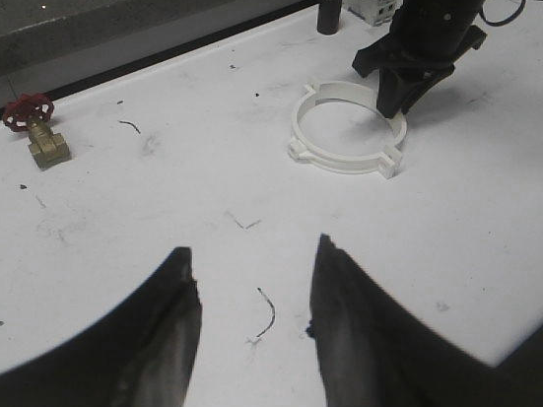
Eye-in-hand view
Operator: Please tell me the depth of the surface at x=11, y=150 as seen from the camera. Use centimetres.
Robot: 49.8 cm
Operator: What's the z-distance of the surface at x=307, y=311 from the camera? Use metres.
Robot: 0.391 m
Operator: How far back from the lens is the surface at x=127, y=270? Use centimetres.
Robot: 41.4 cm
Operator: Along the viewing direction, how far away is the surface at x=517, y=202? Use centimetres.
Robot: 47.0 cm
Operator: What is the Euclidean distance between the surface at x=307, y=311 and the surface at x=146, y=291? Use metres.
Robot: 0.307 m
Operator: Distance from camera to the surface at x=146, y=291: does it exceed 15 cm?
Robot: no
